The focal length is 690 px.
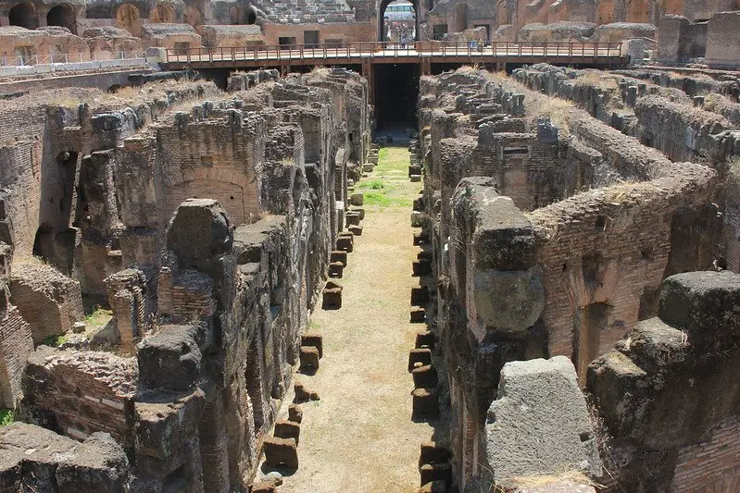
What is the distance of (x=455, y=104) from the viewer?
18.8 m

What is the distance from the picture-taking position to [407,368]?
12422 mm

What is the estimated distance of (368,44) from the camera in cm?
4691

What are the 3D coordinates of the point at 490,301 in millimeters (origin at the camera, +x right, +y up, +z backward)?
(1069, -485, -6117)

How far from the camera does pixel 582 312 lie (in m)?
7.46

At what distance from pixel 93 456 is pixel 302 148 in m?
10.3

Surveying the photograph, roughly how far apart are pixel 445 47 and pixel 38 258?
3410 cm

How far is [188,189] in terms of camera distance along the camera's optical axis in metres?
12.6

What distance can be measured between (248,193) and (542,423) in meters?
9.10

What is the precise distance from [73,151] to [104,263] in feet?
16.6

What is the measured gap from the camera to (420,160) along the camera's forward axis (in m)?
30.5

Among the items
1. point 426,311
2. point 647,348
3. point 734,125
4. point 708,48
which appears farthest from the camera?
point 708,48

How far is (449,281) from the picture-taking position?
9672 mm

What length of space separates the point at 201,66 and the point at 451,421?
3543cm

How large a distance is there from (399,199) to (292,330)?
13.5 metres

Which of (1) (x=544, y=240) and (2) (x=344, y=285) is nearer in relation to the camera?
(1) (x=544, y=240)

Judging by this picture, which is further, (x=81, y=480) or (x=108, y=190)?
(x=108, y=190)

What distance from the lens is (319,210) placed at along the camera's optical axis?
1645 cm

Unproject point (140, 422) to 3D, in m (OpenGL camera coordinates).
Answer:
(-2.07, -1.59, -6.22)

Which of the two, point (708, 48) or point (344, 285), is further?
point (708, 48)

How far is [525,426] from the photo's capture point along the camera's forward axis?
14.0 feet

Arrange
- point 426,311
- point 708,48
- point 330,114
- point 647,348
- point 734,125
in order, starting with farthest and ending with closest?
point 708,48 → point 330,114 → point 426,311 → point 734,125 → point 647,348

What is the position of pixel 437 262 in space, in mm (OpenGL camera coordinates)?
(1403, -327, -14297)
